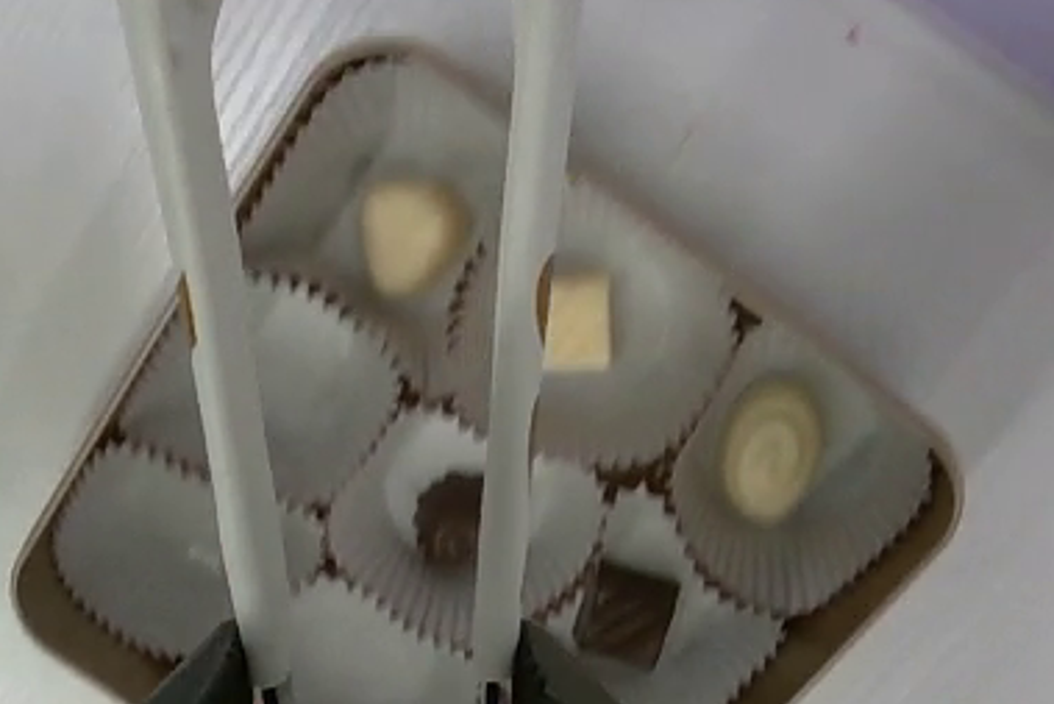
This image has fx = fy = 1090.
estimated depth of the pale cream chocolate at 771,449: 0.290 metres.
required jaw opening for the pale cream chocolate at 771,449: 0.026 metres.
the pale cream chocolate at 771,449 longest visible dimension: 0.038 metres.
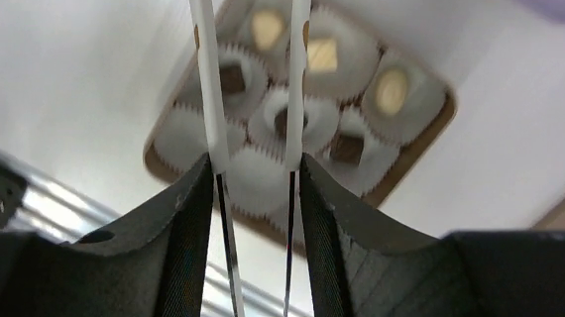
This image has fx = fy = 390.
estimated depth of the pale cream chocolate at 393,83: 0.312 metres.
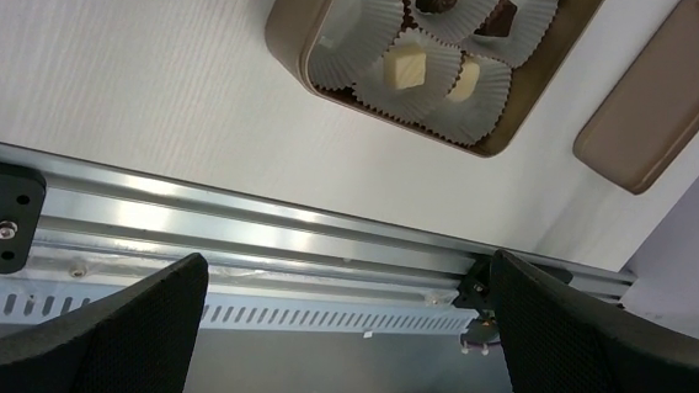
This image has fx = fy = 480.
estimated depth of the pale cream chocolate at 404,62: 0.321 metres.
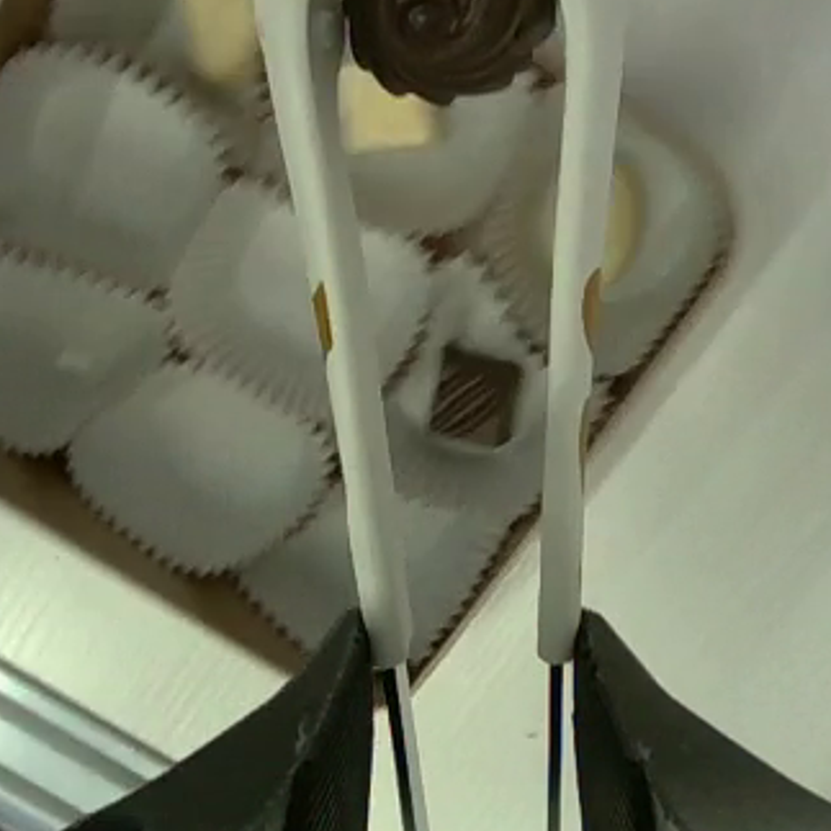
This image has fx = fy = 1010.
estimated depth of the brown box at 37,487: 0.300 metres.
